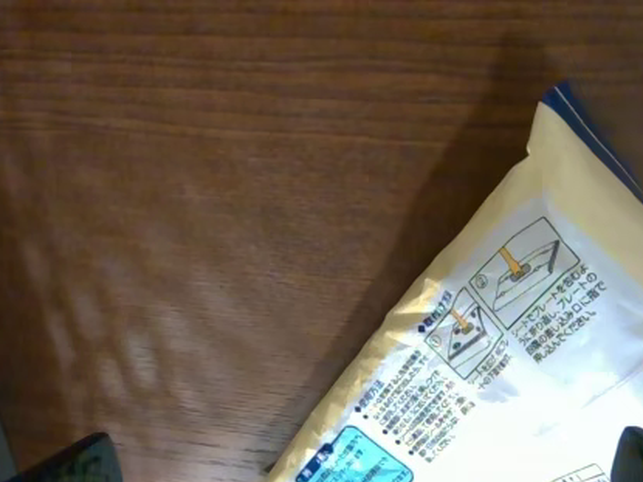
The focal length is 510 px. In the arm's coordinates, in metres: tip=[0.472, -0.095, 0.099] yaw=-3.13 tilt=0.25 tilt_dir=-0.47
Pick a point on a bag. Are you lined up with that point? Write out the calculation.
Bag: pixel (563, 335)
Where the gripper would land: (421, 297)
Gap right in the image ≈ 0.042 m
Gap up in the image ≈ 0.005 m (measured in the arm's xy plane; from this camera angle, the point appears below the landing spot)
Image right, in the arm's axes = (cos(yaw), sin(yaw)) = (cos(-3.13), sin(-3.13)) = (-1.000, -0.012)
Image up, in the arm's axes = (-sin(yaw), cos(yaw)) = (0.012, -1.000)
Move = gap right · image right + gap up · image up = 0.042 · (-1.000, -0.012) + 0.005 · (0.012, -1.000) = (-0.042, -0.006) m
Goal = tip + move = (0.472, -0.095) + (-0.042, -0.006) = (0.430, -0.101) m
Length of the move = √((-0.042)² + (-0.006)²) = 0.042 m
Lined up (within 0.02 m)? 0.042 ≥ 0.02, so no
